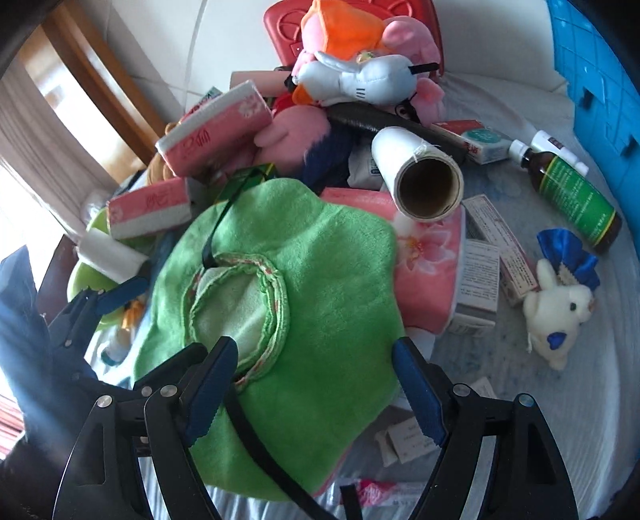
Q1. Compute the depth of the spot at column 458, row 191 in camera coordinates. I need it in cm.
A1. Roughly 12.4 centimetres

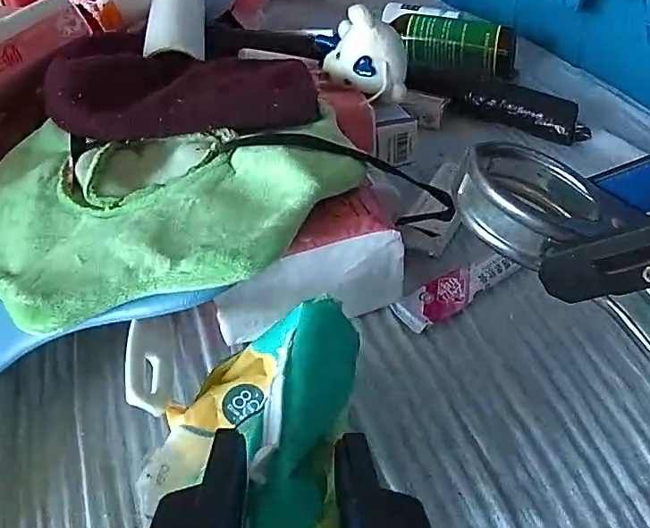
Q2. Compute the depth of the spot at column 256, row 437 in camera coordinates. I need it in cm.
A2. Roughly 11.8 centimetres

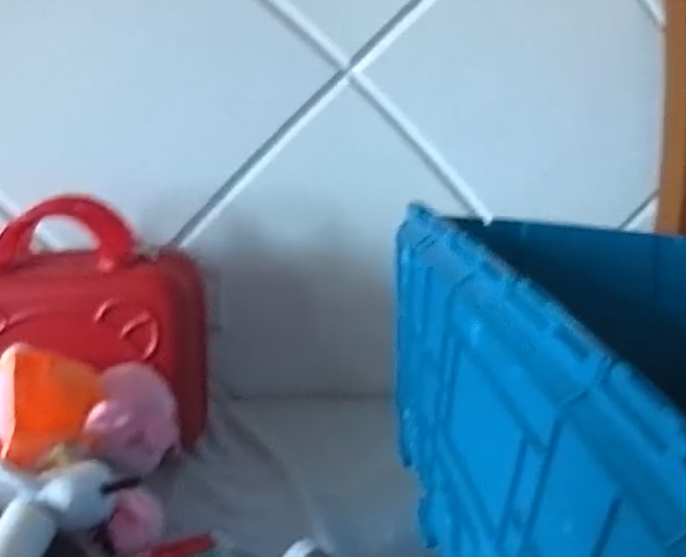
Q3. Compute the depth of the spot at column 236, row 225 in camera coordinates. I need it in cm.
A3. Roughly 81.8 centimetres

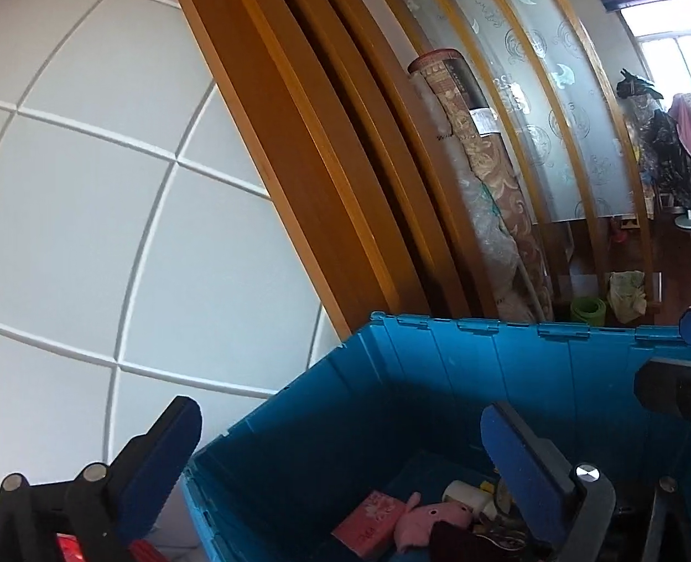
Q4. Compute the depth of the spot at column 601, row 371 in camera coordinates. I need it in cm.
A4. Roughly 27.9 centimetres

